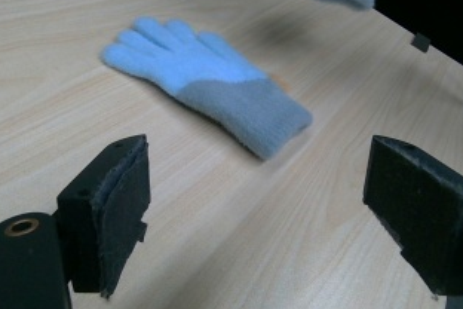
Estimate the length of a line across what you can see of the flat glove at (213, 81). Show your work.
Physical size ≈ 13.1 cm
Endpoints: (128, 29), (297, 133)
Size in pixels = √((297 - 128)² + (133 - 29)²) = 198 px
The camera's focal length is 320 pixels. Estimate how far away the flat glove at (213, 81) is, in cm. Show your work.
Depth = focal length · physical size / size in pixels = 320 · 13.1 / 198 = 21.2 cm
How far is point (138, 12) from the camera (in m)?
0.245
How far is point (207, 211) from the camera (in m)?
0.155
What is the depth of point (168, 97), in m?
0.197
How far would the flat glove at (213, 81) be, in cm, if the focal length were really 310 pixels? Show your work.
Depth = focal length · physical size / size in pixels = 310 · 13.1 / 198 = 20.5 cm
